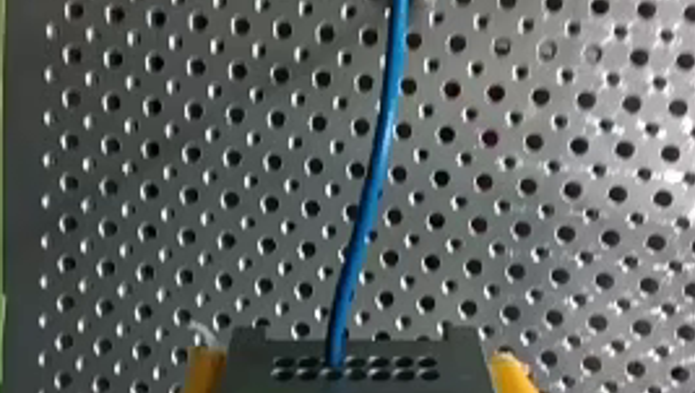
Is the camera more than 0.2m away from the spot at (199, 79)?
Yes.
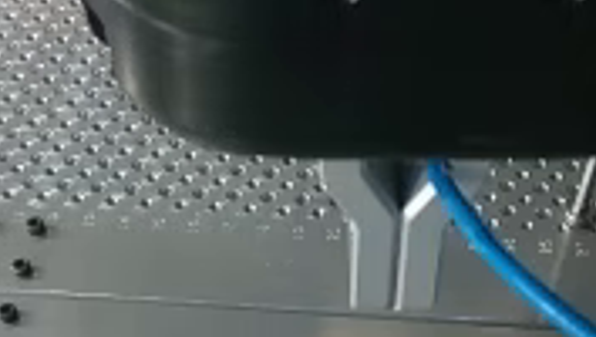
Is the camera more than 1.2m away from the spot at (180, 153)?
No.
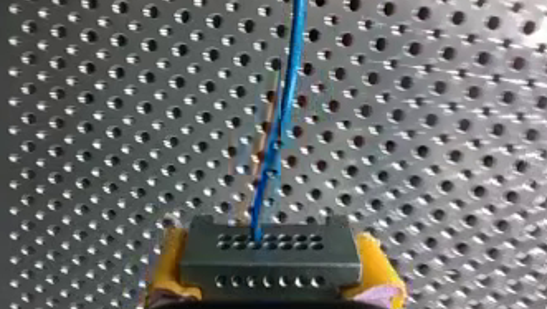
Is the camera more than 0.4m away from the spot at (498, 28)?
No.
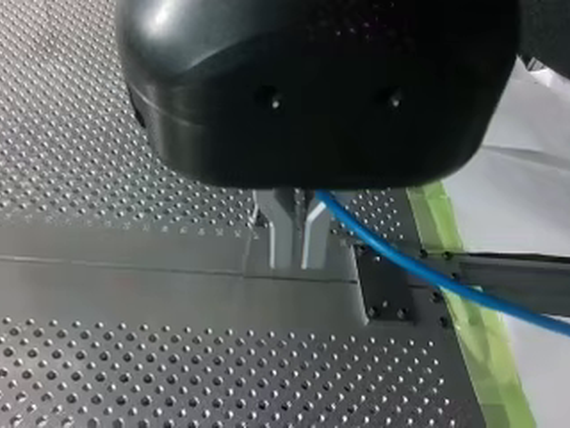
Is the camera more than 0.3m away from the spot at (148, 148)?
Yes.
